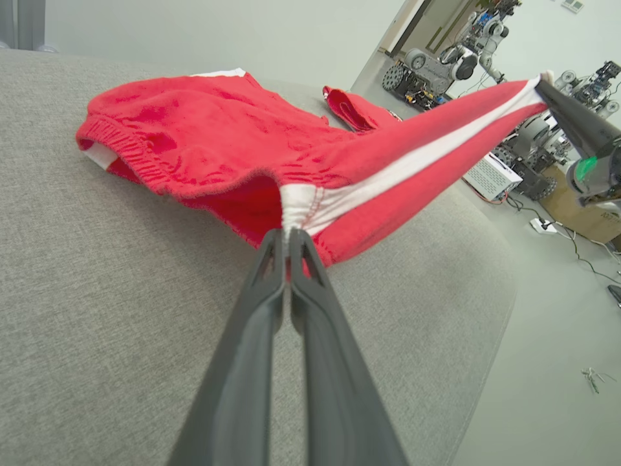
farther from camera (the spot at pixel <310, 280> vs the spot at pixel <191, 299>)	the spot at pixel <191, 299>
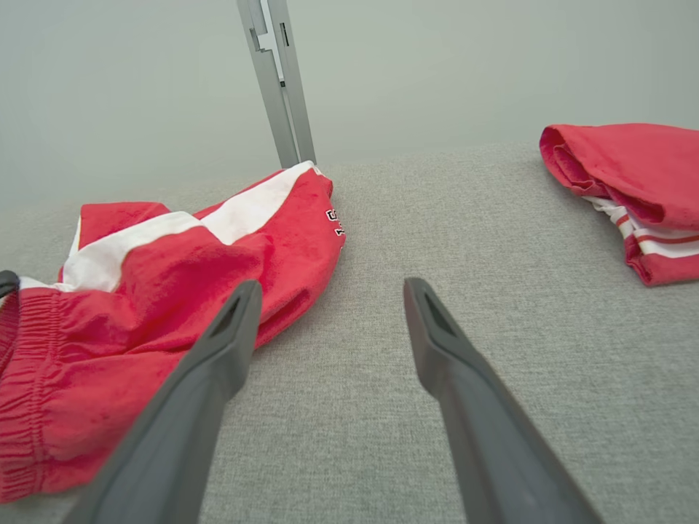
farther from camera (the spot at pixel <117, 343> vs the spot at pixel <620, 93>)	the spot at pixel <620, 93>
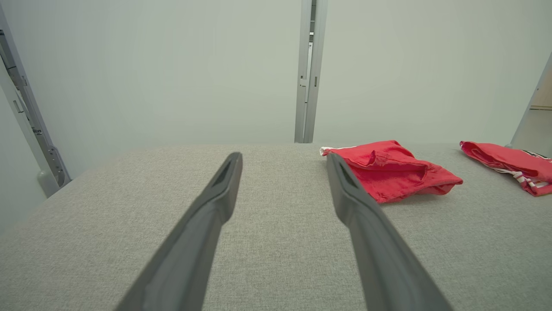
farther from camera (the spot at pixel <298, 140> vs the spot at pixel <302, 51>)	the spot at pixel <298, 140>
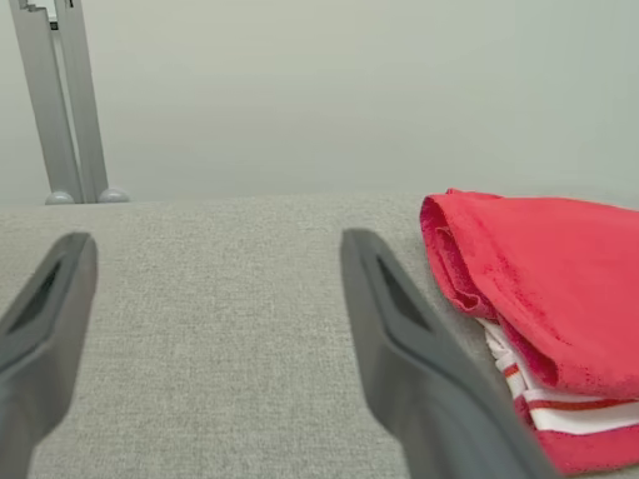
farther from camera (the spot at pixel <612, 467> vs the spot at pixel <281, 183>)	the spot at pixel <281, 183>
